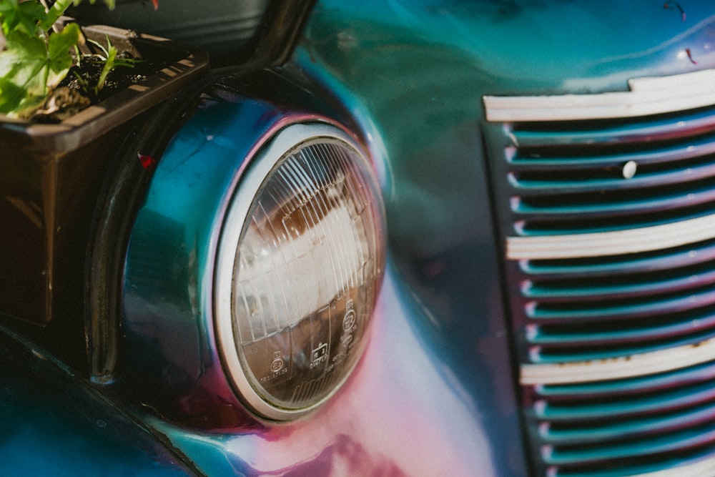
Give me a length estimate for the chrome headlight ring at pixel 297,271. (in millimeters)
190
